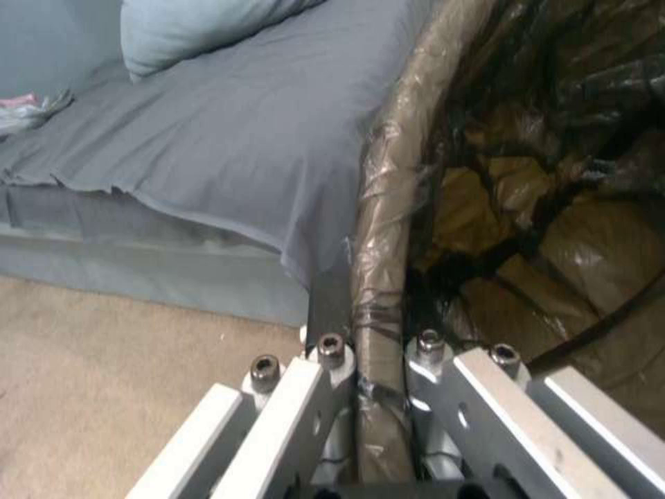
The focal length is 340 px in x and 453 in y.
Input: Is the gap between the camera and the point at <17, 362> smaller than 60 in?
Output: yes
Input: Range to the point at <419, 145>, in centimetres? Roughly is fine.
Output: It's 12 cm away.
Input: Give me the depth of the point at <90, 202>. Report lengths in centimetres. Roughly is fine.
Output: 53 cm or so.
